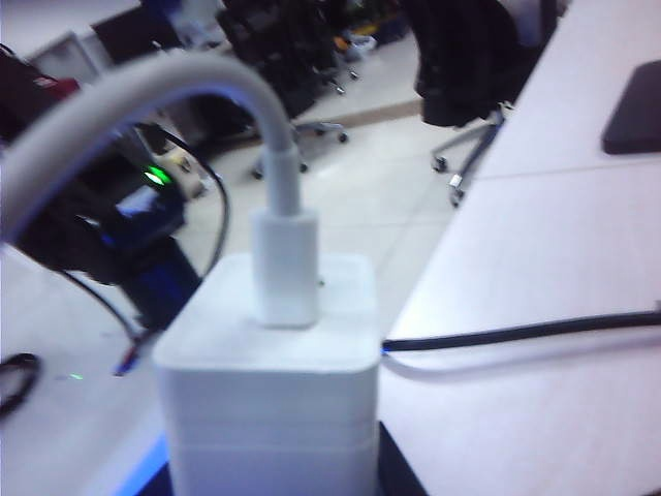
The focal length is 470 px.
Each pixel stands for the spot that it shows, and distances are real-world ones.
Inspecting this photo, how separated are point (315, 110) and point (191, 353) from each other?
378.8 centimetres

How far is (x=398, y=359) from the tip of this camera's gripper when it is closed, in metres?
0.198

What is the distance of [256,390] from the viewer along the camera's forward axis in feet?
0.219

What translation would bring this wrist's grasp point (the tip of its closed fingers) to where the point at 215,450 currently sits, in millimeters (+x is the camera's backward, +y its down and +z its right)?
(26, -7, -9)

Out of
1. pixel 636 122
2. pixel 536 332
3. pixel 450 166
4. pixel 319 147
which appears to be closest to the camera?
pixel 536 332

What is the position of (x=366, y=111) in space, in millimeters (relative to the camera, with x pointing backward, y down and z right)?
(-3210, -925, 202)

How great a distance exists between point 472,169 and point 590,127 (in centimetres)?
164.1

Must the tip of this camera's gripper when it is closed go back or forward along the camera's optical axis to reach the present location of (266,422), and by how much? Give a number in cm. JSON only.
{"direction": "back", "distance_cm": 2.8}

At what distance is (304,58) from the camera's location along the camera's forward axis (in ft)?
9.853

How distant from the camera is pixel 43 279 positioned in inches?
25.53

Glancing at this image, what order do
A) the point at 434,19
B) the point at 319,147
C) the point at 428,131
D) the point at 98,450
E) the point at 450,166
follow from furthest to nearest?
the point at 319,147 → the point at 428,131 → the point at 450,166 → the point at 434,19 → the point at 98,450

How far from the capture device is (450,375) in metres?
0.261

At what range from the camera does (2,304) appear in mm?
630

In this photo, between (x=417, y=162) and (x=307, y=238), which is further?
(x=417, y=162)

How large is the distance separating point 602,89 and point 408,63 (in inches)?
140.97

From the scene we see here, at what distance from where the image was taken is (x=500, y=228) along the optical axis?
1.161 feet

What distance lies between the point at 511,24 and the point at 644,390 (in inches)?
64.21

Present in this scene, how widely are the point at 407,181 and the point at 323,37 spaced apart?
180.2 cm

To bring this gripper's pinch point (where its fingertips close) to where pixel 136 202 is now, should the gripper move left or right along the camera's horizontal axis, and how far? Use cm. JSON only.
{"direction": "left", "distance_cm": 14.3}

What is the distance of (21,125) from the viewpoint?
0.336 metres

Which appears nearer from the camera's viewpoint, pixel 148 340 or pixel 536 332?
pixel 536 332

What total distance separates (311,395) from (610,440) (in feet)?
0.625

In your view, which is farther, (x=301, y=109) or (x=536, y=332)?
(x=301, y=109)

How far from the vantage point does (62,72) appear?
2.712m

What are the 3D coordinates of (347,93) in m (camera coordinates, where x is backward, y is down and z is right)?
(-3.752, -1.220, 0.088)

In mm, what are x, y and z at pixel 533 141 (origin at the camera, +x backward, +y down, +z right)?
(-448, -100, 187)

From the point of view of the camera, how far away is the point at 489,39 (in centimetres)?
157.2
